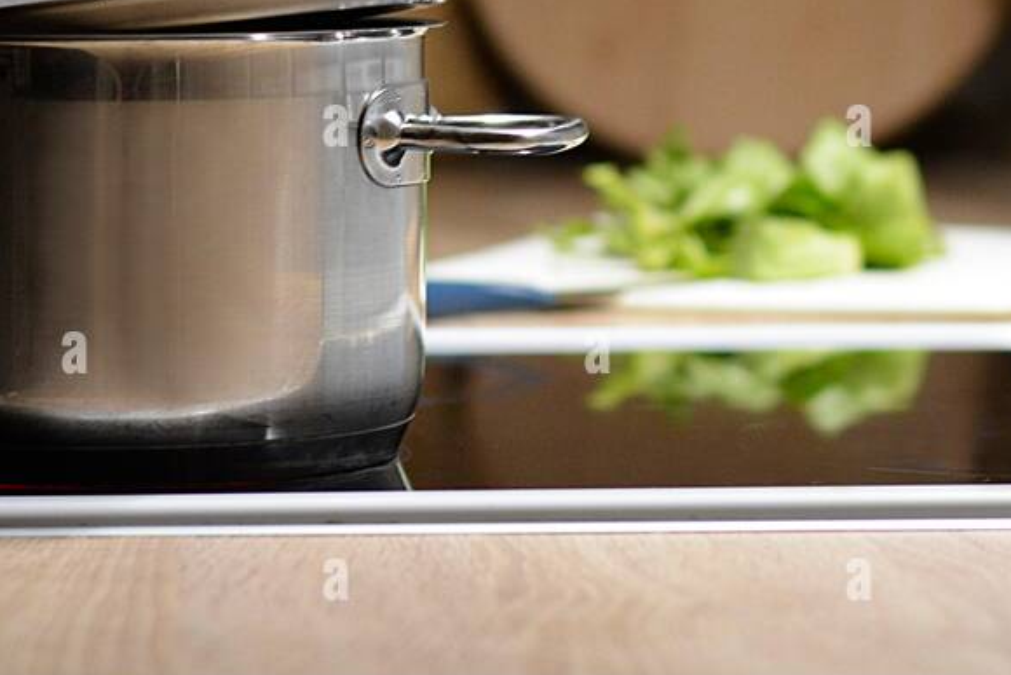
Operator: How long is the chopped green lettuce seen at (760, 210) at its longest point?
Robot: Around 0.2 m
